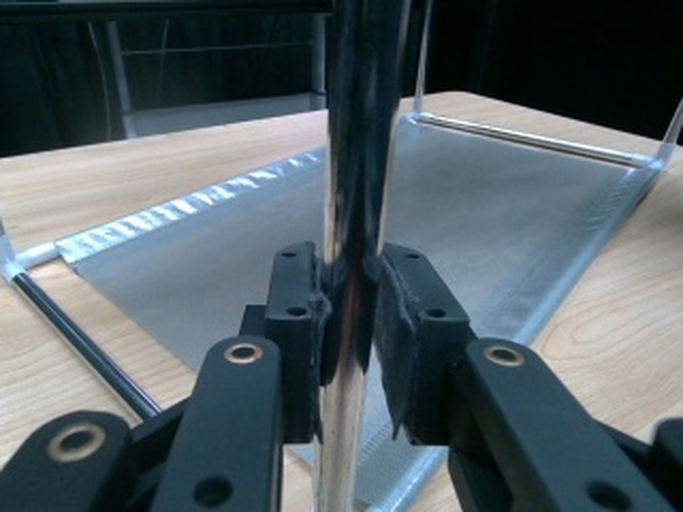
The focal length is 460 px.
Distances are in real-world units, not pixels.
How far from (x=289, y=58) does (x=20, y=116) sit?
0.98 meters

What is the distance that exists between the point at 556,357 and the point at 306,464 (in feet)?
0.44

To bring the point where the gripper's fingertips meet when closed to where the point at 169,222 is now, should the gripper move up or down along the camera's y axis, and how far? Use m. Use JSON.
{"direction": "up", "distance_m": 0.031}

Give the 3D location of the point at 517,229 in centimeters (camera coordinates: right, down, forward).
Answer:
(12.7, -1.9, 34.8)

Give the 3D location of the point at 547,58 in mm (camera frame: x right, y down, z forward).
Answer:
(580, -560, 1360)

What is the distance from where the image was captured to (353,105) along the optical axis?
73mm

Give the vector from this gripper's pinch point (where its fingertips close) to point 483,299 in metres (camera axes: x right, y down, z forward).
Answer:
(0.080, 0.018, 0.158)

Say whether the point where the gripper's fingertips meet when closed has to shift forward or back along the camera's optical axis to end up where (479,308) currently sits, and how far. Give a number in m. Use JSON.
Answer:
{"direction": "forward", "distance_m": 0.150}

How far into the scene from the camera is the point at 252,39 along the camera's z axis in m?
1.73

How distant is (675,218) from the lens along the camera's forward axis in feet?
1.24

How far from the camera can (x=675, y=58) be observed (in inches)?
42.77

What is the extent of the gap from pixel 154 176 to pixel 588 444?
1.375 feet

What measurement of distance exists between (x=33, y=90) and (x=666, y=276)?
1.50 meters

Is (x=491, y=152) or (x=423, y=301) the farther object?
(x=491, y=152)

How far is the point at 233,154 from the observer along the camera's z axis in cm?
46.7

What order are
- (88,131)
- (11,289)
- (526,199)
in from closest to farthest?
(11,289) < (526,199) < (88,131)

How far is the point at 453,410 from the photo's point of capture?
0.250ft

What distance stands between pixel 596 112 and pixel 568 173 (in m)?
0.98

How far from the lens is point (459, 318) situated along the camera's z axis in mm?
78

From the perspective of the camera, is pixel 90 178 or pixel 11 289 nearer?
pixel 11 289

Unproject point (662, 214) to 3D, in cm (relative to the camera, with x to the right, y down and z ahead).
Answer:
(24.9, -3.2, 38.1)

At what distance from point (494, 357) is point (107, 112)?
1771 mm

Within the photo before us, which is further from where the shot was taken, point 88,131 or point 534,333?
point 88,131

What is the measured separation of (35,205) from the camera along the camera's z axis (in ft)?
1.14

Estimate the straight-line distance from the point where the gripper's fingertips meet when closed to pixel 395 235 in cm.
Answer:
22.3

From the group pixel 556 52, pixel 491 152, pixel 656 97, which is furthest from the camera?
pixel 556 52

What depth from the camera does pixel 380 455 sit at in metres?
0.18
